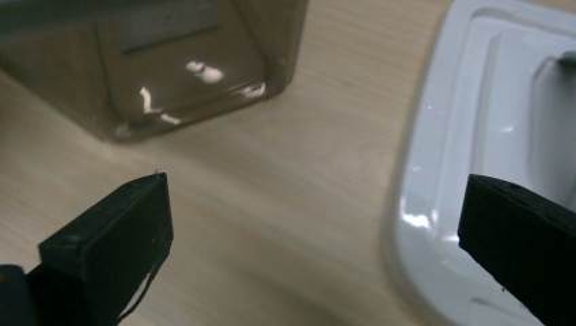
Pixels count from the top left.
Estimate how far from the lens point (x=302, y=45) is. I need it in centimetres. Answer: Somewhere near 21.3 cm.
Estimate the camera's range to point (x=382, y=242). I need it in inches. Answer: 5.9 in or so.
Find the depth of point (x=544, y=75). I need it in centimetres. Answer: Its depth is about 20.4 cm.
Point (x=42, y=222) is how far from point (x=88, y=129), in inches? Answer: The distance is about 2.2 in.
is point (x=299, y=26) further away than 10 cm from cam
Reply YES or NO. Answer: YES.
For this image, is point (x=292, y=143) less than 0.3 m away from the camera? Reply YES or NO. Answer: YES.
